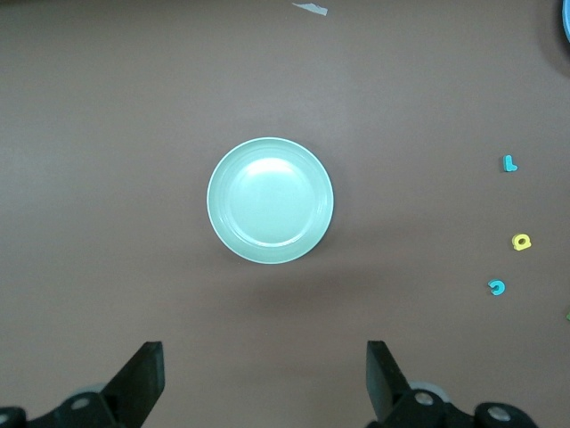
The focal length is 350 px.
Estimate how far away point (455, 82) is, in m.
0.526
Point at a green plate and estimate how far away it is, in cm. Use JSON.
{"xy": [270, 187], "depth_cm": 54.7}
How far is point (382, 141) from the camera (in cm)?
54.2
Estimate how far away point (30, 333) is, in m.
0.606
